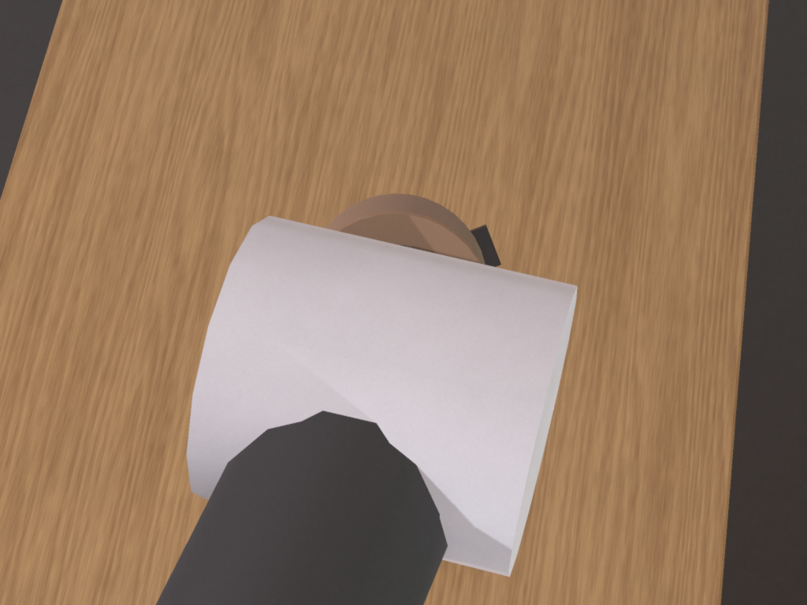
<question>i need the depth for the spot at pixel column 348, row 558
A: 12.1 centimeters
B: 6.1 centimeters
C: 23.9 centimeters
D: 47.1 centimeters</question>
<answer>D</answer>
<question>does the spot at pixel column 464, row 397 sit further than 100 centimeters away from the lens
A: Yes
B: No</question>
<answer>B</answer>
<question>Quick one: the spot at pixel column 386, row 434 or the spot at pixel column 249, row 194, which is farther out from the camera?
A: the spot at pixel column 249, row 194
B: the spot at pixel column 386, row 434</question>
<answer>A</answer>
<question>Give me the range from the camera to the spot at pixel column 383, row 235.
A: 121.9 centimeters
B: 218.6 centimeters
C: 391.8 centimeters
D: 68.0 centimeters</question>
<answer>D</answer>
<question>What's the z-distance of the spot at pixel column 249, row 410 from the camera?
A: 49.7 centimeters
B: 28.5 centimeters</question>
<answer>A</answer>
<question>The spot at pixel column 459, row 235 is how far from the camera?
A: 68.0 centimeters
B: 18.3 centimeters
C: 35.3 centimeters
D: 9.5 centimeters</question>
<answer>A</answer>
